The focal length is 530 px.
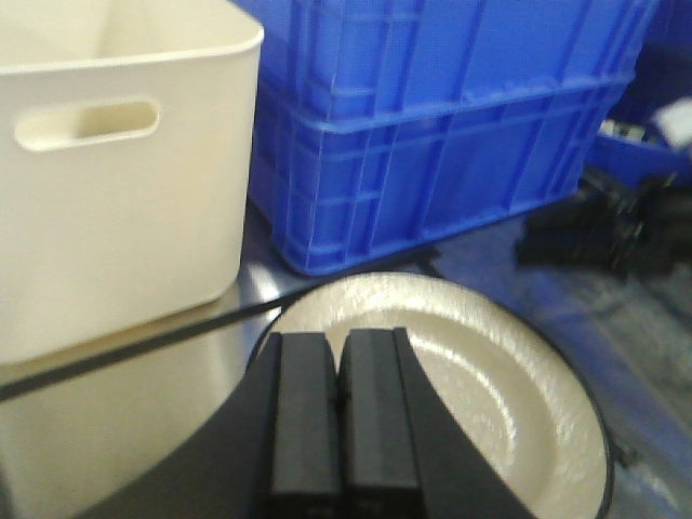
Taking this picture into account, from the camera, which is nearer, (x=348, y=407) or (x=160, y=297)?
(x=348, y=407)

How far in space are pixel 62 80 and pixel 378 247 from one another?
316 mm

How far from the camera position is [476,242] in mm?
578

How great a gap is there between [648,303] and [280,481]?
559mm

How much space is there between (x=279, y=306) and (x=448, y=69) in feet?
0.812

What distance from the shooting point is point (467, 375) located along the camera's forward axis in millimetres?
382

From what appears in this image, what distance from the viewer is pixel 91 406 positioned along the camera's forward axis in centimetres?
39.0

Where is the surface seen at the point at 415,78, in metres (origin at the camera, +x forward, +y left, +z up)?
(0.420, -0.064, 0.125)

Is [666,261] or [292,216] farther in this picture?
[292,216]

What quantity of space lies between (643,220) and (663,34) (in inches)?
23.17

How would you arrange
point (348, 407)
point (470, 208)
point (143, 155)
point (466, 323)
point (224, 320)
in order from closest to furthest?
1. point (348, 407)
2. point (143, 155)
3. point (466, 323)
4. point (224, 320)
5. point (470, 208)

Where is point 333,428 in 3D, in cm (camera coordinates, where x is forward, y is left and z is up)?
(8.5, 0.0, -3.1)

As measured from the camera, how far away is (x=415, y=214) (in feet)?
1.724

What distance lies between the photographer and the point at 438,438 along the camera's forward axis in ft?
0.265

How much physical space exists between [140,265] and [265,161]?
0.509 ft

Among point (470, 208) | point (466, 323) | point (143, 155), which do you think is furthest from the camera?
point (470, 208)

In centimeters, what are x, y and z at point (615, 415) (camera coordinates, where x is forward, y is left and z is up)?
(41.8, -21.9, -14.0)

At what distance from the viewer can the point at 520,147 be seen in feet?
1.773

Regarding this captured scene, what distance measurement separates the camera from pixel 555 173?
60.2 centimetres

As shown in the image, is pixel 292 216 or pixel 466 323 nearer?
pixel 466 323

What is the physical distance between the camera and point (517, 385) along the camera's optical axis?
1.215 ft

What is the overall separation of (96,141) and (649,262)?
13.98 inches

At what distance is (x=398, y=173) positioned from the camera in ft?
1.551
